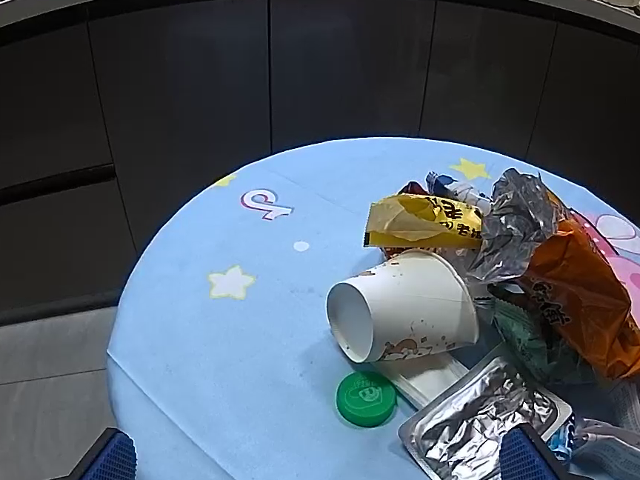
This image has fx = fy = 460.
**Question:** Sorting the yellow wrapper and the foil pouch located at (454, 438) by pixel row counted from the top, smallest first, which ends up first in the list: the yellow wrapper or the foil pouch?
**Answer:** the yellow wrapper

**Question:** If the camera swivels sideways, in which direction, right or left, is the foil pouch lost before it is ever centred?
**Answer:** left

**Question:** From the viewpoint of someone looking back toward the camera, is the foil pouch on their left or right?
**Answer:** left

